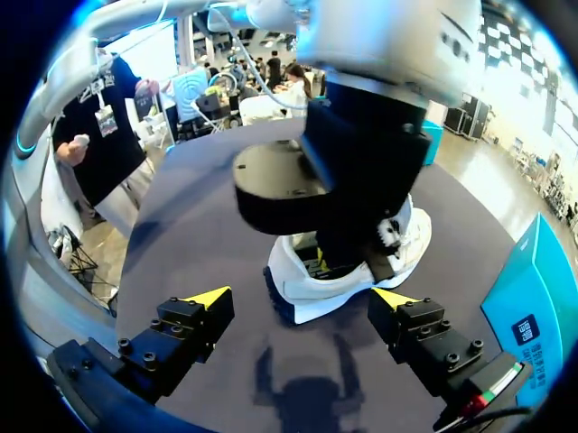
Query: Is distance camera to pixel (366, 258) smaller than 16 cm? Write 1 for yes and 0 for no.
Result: 1
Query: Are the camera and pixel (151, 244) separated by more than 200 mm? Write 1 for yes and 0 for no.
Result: 1
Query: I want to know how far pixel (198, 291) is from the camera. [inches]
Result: 10.1 in
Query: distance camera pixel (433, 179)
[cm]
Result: 46.6 cm
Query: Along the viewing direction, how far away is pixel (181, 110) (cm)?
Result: 224.4 cm
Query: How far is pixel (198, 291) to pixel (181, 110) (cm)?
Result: 329.0 cm
